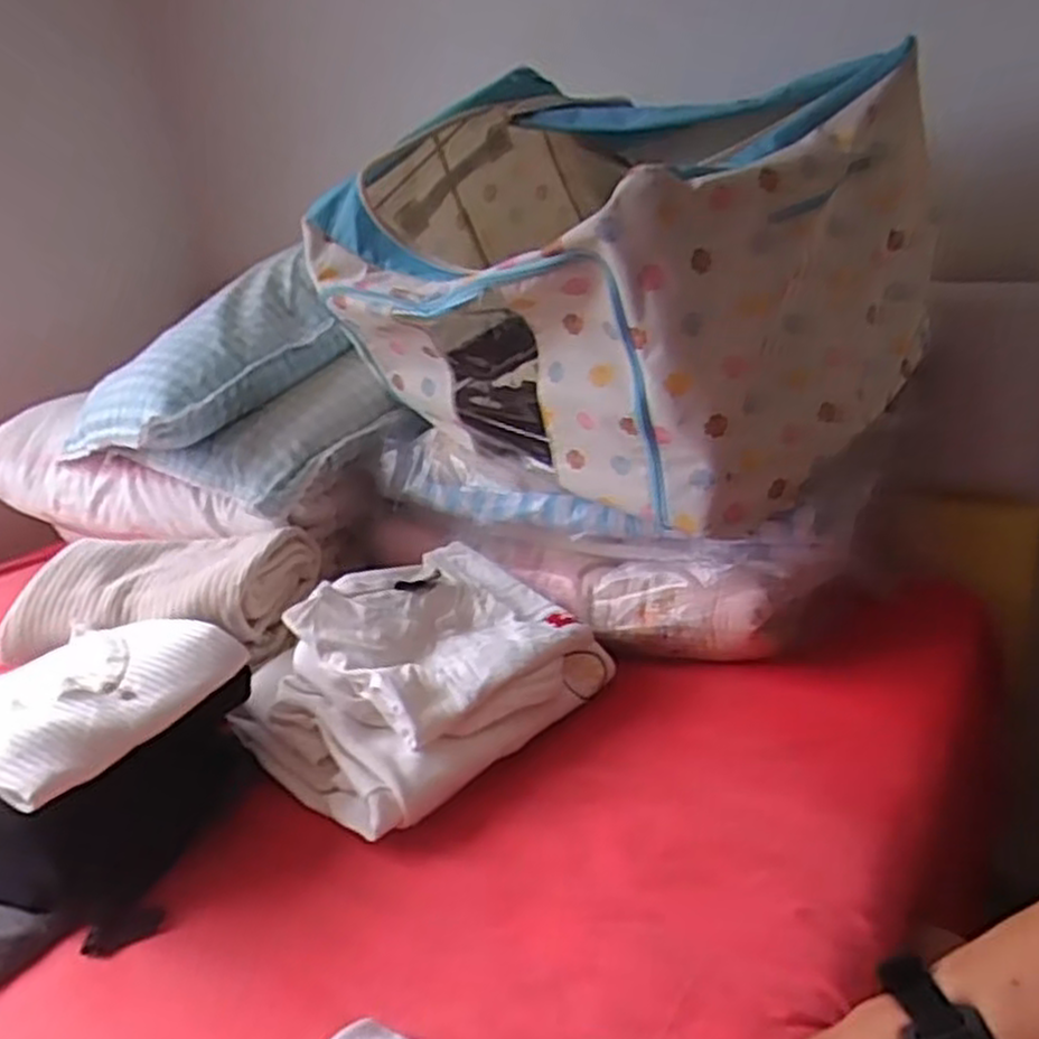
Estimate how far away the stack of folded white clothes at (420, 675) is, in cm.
85.9
